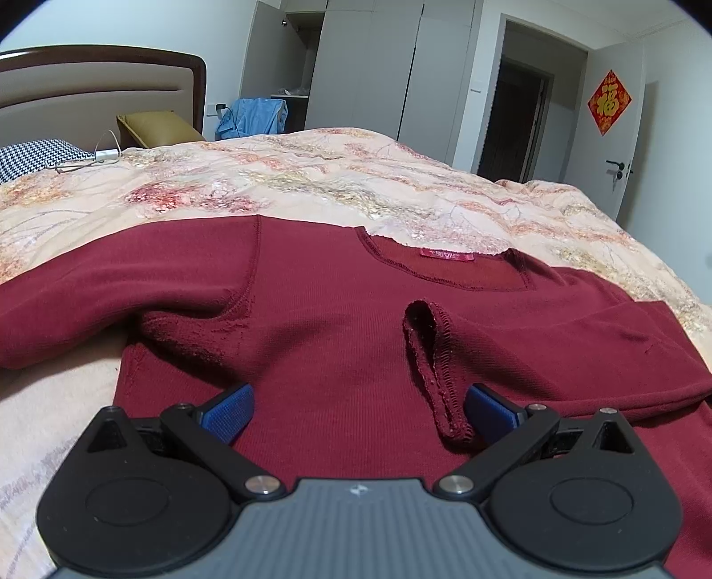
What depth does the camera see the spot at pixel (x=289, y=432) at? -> 11.7 cm.
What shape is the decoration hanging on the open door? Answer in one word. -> Diamond
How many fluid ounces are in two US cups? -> 16 fluid ounces
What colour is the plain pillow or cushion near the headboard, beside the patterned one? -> Olive green
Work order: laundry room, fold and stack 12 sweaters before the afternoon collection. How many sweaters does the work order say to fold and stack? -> The work order says to fold and stack 12 sweaters.
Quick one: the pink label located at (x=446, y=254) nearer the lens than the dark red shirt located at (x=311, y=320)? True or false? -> False.
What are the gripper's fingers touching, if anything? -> The gripper's fingers are touching the garment spread out on the bed.
